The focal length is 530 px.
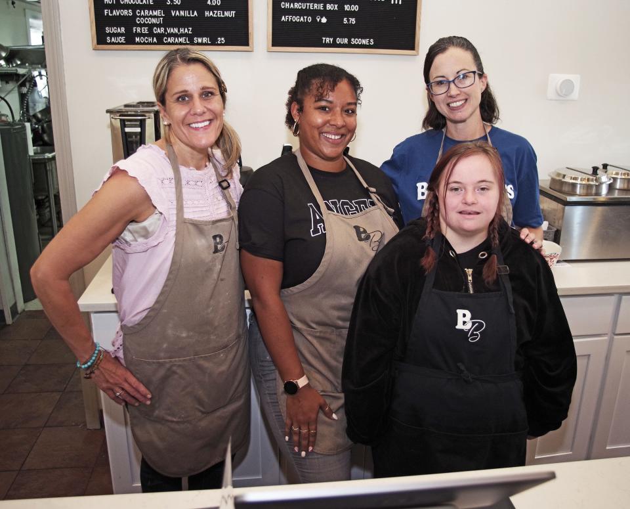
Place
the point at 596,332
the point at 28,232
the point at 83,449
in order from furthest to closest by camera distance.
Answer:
the point at 28,232 → the point at 83,449 → the point at 596,332

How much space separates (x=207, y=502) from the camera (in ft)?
2.91

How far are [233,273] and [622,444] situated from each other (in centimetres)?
182

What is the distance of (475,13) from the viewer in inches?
89.9

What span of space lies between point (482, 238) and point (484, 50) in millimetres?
1402

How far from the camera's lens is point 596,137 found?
2504 mm

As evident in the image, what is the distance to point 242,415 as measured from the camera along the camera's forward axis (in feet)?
4.82

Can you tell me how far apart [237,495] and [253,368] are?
35.6 inches

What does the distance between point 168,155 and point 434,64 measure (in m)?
0.81

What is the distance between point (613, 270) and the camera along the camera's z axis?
82.4 inches

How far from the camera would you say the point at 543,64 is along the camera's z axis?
2373 millimetres

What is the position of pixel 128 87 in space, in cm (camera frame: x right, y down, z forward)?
(-76, -68, 218)

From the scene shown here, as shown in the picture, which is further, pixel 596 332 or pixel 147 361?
pixel 596 332

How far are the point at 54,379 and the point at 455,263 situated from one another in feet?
8.40

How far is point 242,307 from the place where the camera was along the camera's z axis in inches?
56.3

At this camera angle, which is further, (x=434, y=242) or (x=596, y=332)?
(x=596, y=332)

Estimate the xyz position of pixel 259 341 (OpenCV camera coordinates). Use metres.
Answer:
(-0.15, 0.24, 1.49)

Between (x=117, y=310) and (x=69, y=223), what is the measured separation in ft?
1.92

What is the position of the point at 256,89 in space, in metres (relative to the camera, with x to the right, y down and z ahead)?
(-0.25, -0.70, 2.25)

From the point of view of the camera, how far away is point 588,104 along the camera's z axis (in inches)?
96.7

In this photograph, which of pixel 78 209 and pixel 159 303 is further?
pixel 78 209

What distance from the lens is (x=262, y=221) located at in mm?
1290

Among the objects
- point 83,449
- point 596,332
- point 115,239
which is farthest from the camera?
point 83,449
